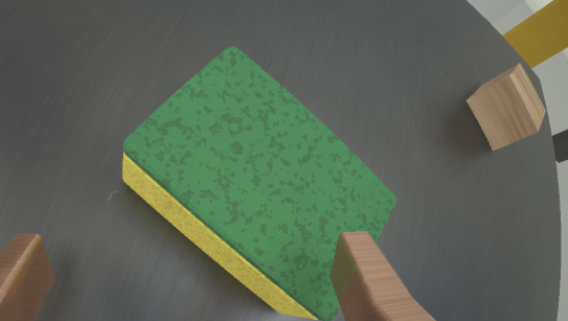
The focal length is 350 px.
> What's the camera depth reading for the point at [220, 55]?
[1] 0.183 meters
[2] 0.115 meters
[2]
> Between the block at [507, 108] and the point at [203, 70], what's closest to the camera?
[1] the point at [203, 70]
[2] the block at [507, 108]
[1]
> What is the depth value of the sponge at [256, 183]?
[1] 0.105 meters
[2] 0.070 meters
[1]
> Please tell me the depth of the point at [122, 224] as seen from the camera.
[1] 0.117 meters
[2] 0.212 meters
[1]
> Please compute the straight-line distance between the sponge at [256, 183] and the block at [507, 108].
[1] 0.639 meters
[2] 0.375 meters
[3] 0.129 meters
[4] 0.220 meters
[4]
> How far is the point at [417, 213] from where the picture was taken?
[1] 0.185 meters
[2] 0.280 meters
[1]
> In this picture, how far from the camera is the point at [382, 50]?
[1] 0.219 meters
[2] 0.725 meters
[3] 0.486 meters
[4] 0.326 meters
[1]
